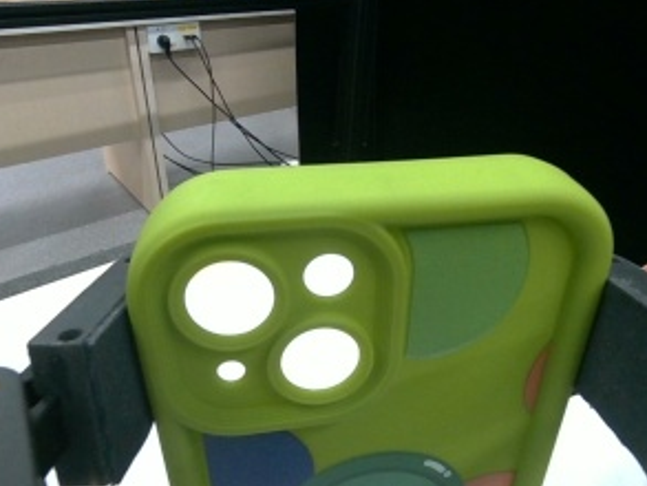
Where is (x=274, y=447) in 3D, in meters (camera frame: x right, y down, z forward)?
(-0.009, 0.037, 0.088)

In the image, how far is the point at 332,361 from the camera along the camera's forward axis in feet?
0.26

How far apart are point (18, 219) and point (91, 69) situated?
28.25 inches

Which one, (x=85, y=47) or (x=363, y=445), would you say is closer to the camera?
(x=363, y=445)

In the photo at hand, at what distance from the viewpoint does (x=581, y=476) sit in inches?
10.95

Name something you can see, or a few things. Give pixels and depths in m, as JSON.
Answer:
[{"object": "lime-green phone case", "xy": [478, 336], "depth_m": 0.083}]

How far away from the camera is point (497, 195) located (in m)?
0.07

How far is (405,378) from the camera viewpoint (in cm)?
8.4

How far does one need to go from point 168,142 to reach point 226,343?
234.8cm

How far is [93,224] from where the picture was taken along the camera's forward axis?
1.75 m

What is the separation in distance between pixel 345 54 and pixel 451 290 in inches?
53.44

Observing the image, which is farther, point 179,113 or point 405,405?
point 179,113

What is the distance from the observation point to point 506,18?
1029mm

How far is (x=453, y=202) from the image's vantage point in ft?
0.23

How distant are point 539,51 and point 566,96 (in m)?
0.11

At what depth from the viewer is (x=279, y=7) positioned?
119.7cm

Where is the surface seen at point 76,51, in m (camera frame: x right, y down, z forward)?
(-0.708, -0.548, 1.360)

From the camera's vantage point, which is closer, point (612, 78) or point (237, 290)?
point (237, 290)
